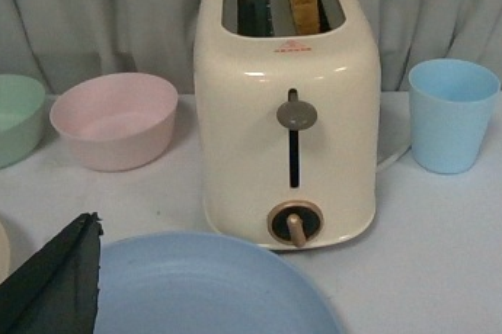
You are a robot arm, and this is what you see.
Should the end effector go left or right so it's aligned with the blue cup seen at 456,131? Reply in plain English.

From what I can see, right.

